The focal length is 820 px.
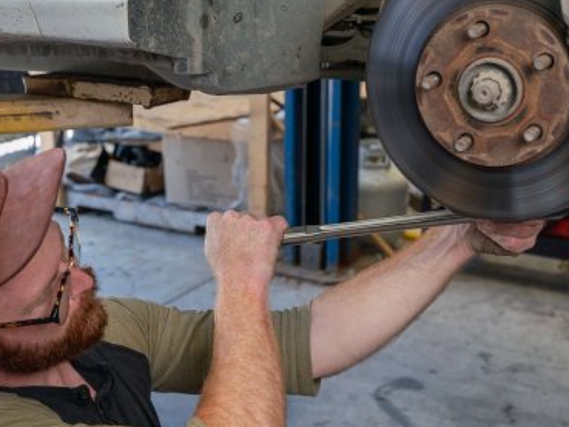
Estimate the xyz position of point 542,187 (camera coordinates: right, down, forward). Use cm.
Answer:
(35, -4, 110)

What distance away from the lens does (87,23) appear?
4.06ft

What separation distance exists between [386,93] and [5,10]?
0.60 meters

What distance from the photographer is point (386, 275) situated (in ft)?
4.45

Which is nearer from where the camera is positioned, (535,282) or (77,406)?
(77,406)

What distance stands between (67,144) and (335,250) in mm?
2240

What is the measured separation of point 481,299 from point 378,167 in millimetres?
1131

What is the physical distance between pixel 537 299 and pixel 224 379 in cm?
285

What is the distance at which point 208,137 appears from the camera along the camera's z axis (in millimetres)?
4245

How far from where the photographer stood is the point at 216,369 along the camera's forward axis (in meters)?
1.04

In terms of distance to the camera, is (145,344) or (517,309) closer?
(145,344)

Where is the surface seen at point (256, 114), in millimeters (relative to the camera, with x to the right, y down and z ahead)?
(-129, -463, 3873)

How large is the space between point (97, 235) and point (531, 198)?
3756 millimetres

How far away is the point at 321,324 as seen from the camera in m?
1.36

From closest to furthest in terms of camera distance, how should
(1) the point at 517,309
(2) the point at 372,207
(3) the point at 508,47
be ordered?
1. (3) the point at 508,47
2. (1) the point at 517,309
3. (2) the point at 372,207

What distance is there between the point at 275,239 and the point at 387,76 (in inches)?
11.1

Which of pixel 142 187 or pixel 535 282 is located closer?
pixel 535 282

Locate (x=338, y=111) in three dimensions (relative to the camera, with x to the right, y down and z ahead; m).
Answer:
(0.25, -0.46, 3.74)

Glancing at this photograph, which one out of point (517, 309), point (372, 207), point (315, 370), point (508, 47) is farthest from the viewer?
point (372, 207)

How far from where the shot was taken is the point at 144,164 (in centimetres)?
480

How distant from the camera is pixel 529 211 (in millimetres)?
1106

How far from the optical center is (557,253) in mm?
3551

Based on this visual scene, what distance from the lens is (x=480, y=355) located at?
3068 mm
